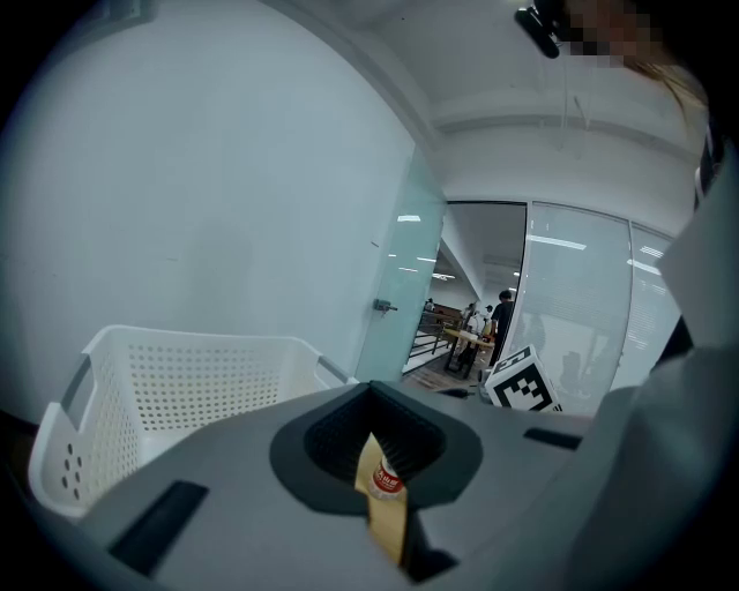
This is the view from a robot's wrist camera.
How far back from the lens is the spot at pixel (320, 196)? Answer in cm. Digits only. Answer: 81.8
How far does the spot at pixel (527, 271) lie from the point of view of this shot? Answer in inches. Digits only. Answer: 48.8
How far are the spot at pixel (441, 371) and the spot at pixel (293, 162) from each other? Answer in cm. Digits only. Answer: 328.1
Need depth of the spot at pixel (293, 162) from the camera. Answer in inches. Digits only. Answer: 26.1
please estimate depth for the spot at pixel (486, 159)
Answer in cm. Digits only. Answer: 148.8
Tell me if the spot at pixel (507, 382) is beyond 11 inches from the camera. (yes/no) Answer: no
